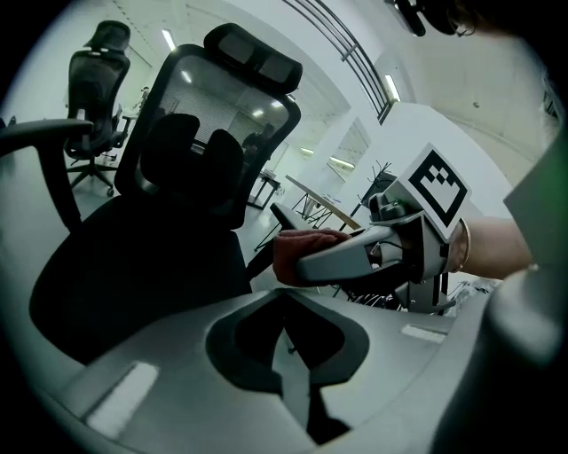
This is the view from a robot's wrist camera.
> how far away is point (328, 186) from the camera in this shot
3.227 m
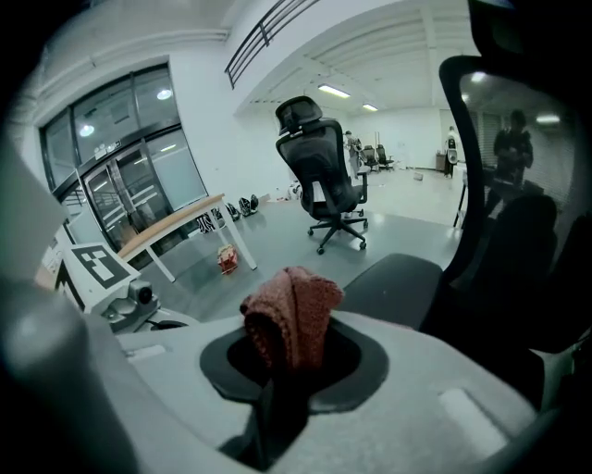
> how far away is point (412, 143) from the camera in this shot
3.848 m
